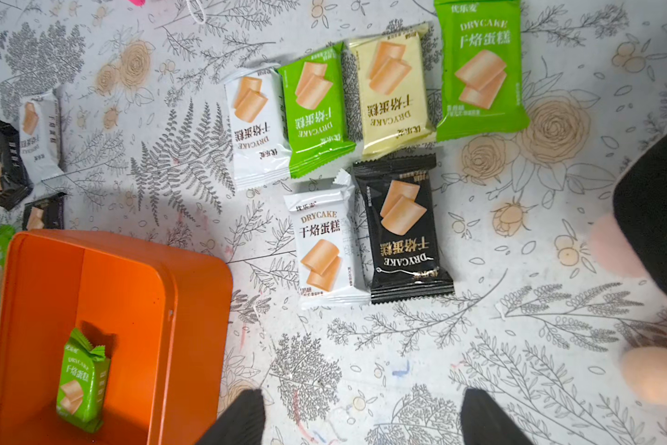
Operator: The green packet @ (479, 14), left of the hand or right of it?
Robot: right
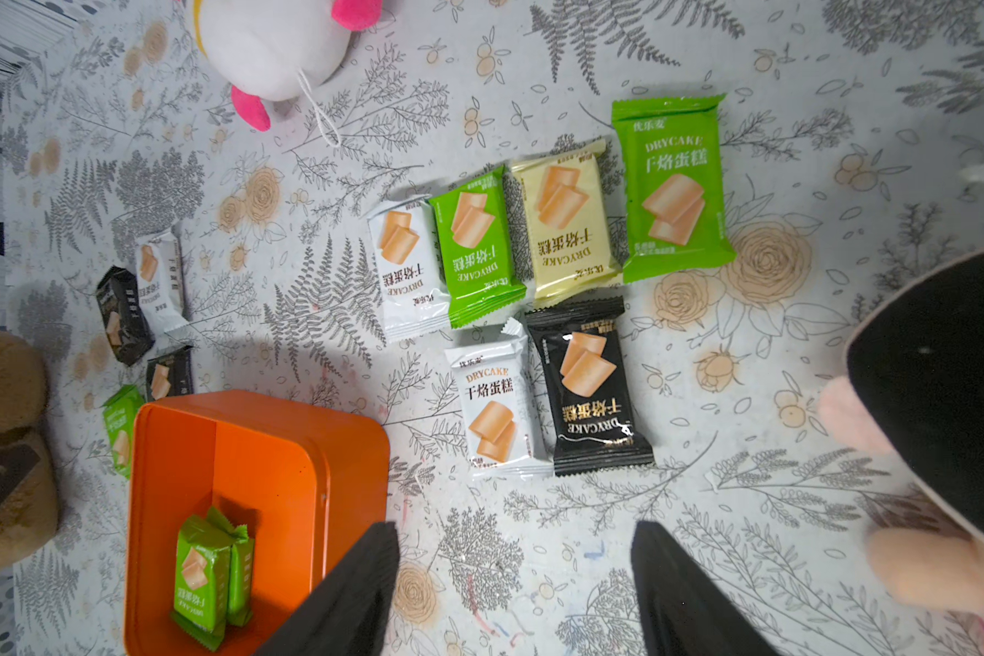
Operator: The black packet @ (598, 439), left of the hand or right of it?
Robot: right
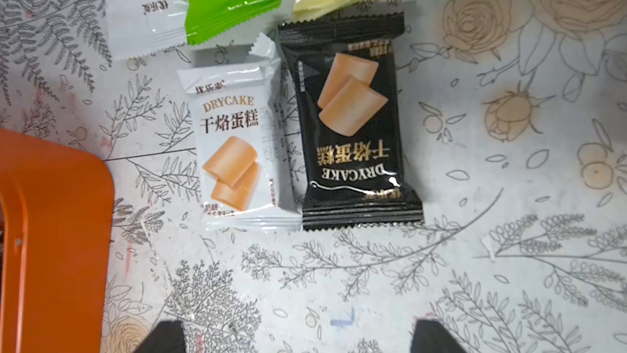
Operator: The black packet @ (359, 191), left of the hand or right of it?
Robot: right
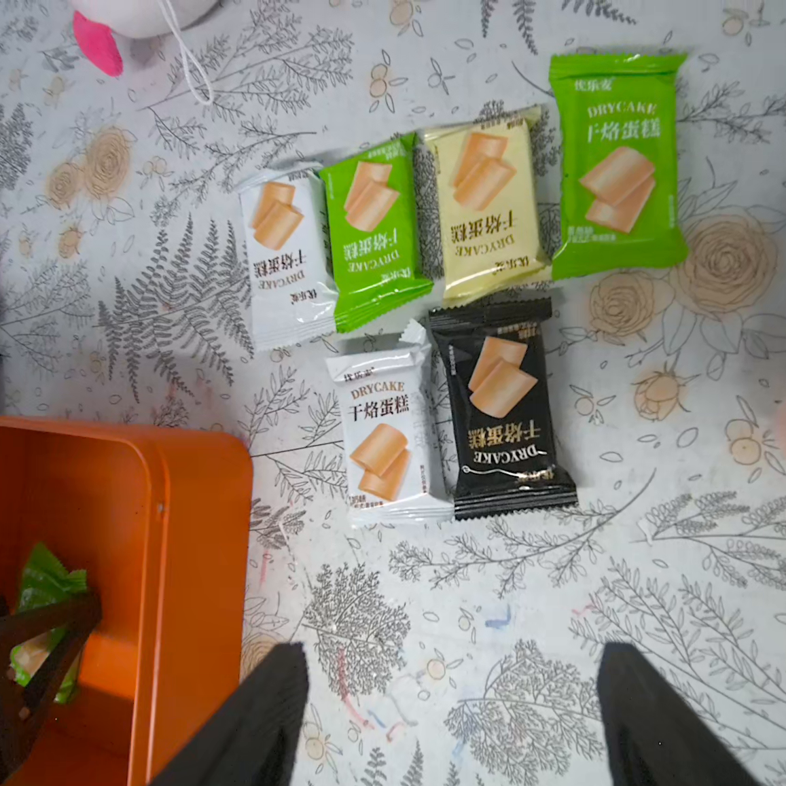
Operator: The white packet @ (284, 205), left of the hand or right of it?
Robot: left
